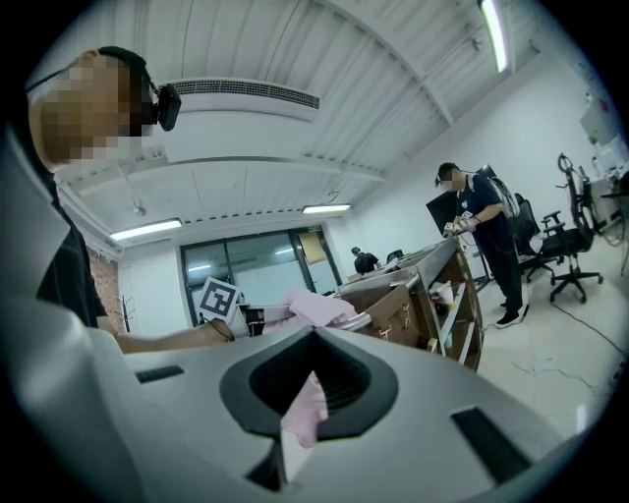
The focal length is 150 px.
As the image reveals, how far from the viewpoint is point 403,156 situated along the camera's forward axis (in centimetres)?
269.4

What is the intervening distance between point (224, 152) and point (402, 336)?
75.23 inches

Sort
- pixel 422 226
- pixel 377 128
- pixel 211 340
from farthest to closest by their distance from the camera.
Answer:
pixel 422 226 → pixel 377 128 → pixel 211 340

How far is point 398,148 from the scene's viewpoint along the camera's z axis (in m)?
2.46

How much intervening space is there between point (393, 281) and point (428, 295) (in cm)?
11.9

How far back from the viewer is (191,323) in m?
2.23

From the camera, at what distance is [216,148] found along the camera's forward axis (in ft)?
3.78

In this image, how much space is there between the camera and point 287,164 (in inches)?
74.76

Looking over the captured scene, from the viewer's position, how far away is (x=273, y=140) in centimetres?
134.3

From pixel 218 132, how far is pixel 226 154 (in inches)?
11.08

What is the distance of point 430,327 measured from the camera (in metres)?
0.37

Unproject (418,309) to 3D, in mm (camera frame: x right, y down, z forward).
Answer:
(338, 195, 404)

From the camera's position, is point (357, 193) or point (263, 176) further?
point (357, 193)

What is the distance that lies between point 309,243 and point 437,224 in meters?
2.93

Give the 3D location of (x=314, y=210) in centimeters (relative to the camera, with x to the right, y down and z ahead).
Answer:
(2.4, -77.1, 287.1)

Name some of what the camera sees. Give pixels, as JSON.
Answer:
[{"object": "small pink scrap", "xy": [311, 405]}]

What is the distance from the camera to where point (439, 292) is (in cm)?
63.3

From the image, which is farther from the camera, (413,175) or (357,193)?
(357,193)
